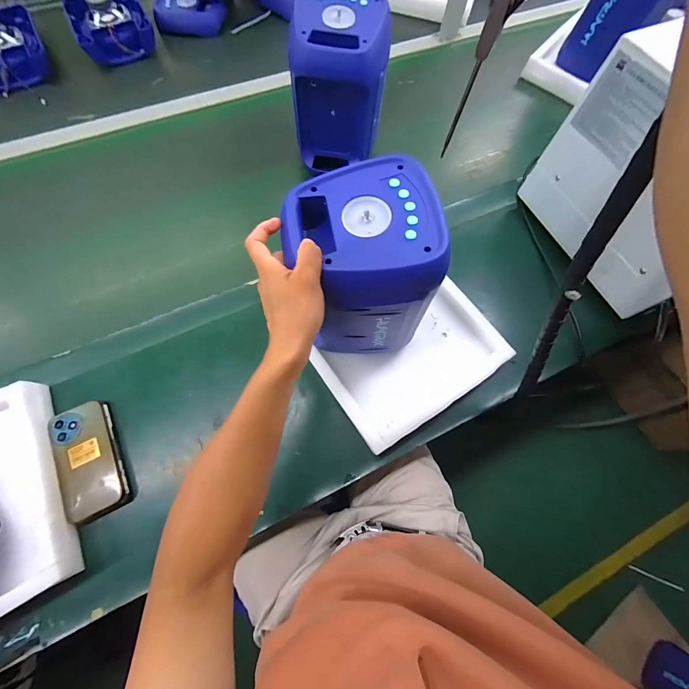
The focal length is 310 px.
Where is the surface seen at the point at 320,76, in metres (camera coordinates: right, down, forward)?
(-0.040, -0.445, 0.509)

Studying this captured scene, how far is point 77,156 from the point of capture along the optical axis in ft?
2.585

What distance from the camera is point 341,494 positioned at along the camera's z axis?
64.9 centimetres

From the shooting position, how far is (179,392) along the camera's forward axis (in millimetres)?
498

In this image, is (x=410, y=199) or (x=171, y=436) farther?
(x=171, y=436)

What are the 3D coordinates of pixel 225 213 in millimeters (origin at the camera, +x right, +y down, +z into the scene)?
(-416, -459, 1074)

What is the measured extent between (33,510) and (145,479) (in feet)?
0.414

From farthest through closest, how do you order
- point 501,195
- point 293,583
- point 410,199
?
point 501,195, point 293,583, point 410,199

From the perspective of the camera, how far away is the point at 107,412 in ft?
1.574

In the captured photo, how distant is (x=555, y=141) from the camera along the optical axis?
0.556 metres

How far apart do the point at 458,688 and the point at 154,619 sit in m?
0.225

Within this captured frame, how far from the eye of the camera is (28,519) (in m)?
0.405

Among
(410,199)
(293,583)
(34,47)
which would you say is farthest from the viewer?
(34,47)

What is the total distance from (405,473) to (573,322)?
16.05 inches

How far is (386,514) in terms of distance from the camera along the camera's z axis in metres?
0.513

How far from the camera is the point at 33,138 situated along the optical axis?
0.716 meters

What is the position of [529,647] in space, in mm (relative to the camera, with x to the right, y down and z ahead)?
(115, 188, 190)

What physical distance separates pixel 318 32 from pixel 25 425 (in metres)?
0.738

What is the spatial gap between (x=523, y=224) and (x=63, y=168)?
1126 mm

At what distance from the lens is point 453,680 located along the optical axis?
7.58 inches

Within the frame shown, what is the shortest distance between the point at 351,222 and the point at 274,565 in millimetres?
526

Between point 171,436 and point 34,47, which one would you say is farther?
point 34,47

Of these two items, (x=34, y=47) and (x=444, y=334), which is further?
(x=34, y=47)
